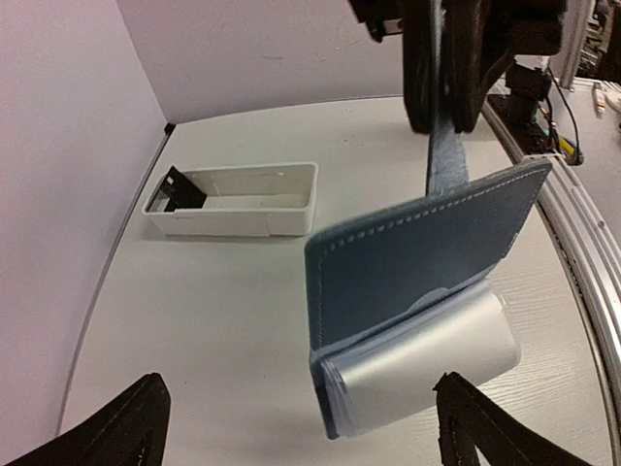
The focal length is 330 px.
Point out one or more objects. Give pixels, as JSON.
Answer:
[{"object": "holder", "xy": [417, 248]}, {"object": "tray", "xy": [244, 204]}]

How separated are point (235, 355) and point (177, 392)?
0.291 ft

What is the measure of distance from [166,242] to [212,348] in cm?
21.1

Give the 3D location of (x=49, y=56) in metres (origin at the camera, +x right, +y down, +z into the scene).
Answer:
(-0.407, -0.276, 0.377)

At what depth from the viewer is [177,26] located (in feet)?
1.957

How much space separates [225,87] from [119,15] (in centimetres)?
31.2

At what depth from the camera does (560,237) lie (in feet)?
1.277

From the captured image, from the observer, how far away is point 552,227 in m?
0.405

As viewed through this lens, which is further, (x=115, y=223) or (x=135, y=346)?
(x=115, y=223)

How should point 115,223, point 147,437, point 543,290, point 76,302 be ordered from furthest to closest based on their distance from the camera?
1. point 115,223
2. point 76,302
3. point 543,290
4. point 147,437

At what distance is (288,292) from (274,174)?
183 mm

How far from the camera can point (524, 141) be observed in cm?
50.9

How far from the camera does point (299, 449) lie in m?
0.293

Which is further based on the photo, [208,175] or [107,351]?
[208,175]

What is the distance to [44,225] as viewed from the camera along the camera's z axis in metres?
0.388

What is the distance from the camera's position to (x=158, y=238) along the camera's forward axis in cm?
51.9

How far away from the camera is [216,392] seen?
0.346 metres

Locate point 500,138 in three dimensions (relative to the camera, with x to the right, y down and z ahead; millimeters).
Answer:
(388, -174, 551)
